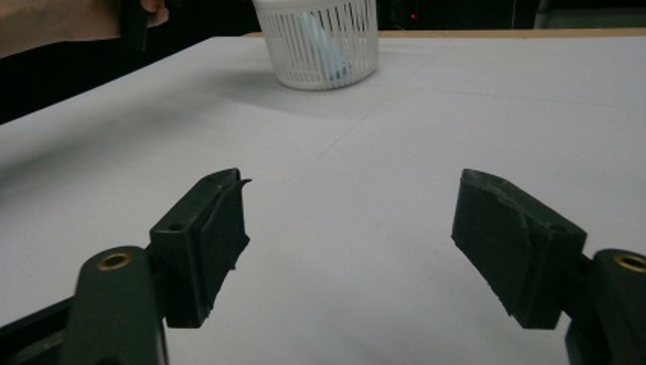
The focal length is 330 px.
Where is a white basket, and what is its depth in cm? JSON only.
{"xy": [319, 32], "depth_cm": 31.5}
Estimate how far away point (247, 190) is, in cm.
23.9
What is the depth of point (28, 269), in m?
0.215
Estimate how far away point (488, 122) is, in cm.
25.0
